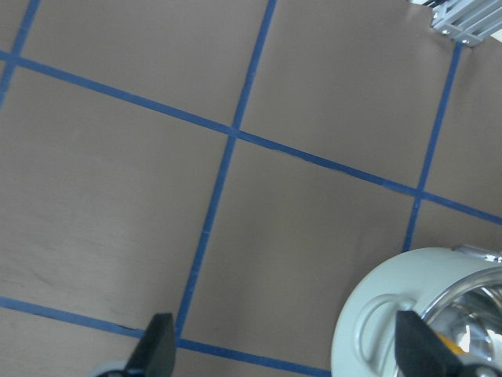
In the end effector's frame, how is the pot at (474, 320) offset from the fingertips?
Right by 24.0 centimetres; down by 11.8 centimetres; forward by 24.1 centimetres
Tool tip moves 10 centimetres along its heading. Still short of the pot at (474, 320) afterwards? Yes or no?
Yes
